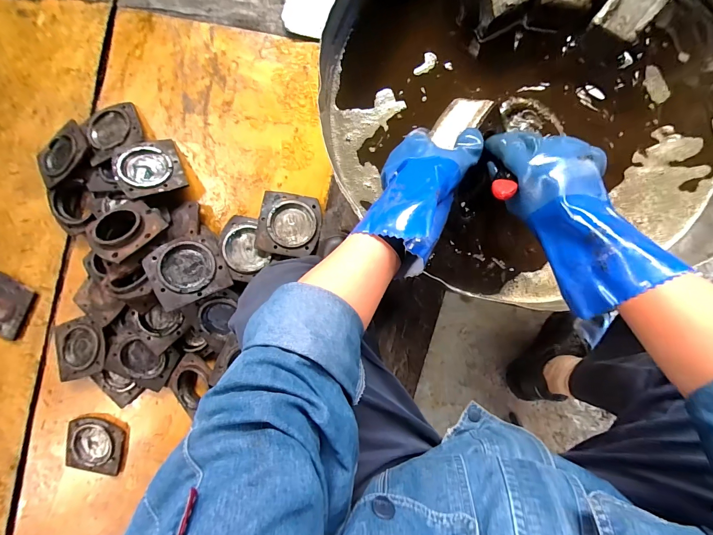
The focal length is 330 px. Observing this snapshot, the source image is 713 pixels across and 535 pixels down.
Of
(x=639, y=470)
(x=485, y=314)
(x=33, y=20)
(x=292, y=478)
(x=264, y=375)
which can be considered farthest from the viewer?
(x=33, y=20)

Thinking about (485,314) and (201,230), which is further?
(201,230)

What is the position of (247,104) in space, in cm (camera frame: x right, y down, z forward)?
(-28.6, -42.7, 87.2)

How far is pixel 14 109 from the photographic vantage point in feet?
3.319

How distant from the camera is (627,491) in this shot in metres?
0.381

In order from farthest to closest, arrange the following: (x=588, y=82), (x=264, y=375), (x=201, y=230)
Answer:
(x=201, y=230), (x=588, y=82), (x=264, y=375)

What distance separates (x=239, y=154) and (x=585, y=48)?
75.2cm

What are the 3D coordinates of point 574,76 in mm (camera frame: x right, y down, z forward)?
(309, -271, 472)

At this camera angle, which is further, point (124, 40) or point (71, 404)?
point (71, 404)

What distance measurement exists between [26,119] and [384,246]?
1304 millimetres

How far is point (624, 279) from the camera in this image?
29.0 centimetres

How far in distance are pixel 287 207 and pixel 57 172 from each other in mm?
703

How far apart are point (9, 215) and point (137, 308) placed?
26.33 inches

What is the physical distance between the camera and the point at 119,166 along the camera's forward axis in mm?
840

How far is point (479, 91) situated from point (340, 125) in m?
0.210

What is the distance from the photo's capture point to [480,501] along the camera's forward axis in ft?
0.815

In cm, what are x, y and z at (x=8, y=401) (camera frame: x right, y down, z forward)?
(-118.8, 45.8, 113.7)

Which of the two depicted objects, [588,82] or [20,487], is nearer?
[588,82]

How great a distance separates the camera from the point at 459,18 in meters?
0.480

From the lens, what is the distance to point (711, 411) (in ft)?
0.771

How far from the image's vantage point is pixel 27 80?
39.15 inches

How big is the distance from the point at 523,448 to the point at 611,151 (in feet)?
1.375

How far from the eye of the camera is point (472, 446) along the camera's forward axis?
338 millimetres
